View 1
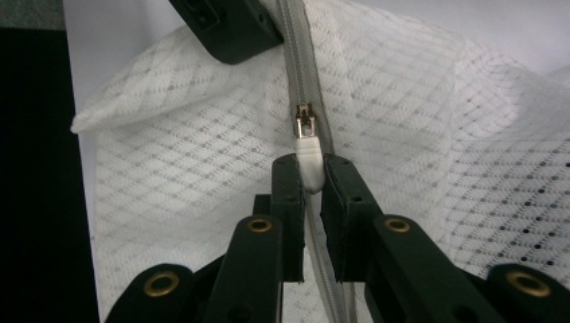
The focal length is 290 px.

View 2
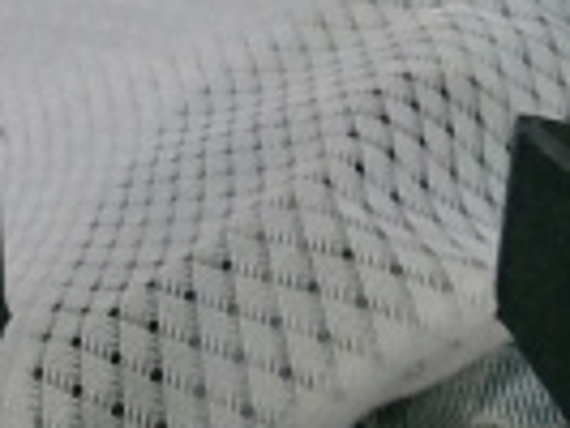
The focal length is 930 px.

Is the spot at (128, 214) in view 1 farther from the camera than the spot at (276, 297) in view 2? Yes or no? No
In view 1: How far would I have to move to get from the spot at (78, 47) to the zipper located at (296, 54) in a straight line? 10.9 cm
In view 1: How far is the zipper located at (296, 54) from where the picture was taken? 9.5 cm
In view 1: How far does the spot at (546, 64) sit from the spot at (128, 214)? 32.5 cm
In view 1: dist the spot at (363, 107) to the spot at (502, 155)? 6.9 cm
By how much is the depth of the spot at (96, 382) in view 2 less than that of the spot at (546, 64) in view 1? 8.6 cm
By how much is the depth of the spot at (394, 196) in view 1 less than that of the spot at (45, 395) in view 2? 2.6 cm
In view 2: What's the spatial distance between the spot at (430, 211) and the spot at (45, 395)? 7.5 cm
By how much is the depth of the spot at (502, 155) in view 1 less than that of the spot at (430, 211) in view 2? 4.2 cm
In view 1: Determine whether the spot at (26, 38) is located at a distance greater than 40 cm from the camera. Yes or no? No
